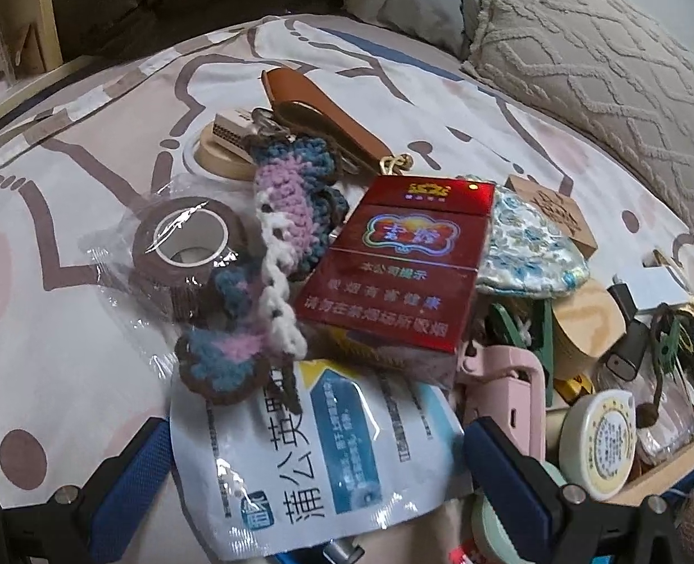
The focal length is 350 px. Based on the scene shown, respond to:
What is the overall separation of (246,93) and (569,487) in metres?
0.313

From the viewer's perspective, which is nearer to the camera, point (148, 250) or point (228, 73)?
point (148, 250)

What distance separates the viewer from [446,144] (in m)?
0.263

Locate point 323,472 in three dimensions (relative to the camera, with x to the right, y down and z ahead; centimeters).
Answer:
(-0.6, 5.4, 8.7)

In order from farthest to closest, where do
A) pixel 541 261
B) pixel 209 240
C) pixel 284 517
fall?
pixel 541 261 > pixel 209 240 > pixel 284 517

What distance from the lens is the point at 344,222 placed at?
135 mm

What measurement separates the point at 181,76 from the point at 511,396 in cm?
31.5

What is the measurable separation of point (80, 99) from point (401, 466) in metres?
0.315

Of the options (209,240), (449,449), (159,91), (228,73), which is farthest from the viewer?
(228,73)

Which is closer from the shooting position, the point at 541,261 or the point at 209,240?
the point at 209,240

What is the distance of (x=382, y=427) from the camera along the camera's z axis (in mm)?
98

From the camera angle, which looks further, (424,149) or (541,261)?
(424,149)

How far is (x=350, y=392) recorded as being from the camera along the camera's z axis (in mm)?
103

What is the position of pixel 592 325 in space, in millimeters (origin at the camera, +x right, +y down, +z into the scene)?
(127, 18, 144)

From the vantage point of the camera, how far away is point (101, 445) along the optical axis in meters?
0.087

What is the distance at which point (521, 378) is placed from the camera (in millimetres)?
115

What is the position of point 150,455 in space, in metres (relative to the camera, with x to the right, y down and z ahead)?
(-0.057, 0.050, 0.080)

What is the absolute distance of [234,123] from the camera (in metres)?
0.164

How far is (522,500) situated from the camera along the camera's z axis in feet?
0.214

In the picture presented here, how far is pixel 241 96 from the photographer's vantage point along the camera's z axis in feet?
0.805

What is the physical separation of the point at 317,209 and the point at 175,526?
0.392ft

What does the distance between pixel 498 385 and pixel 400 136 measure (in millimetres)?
211

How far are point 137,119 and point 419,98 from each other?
9.99 inches
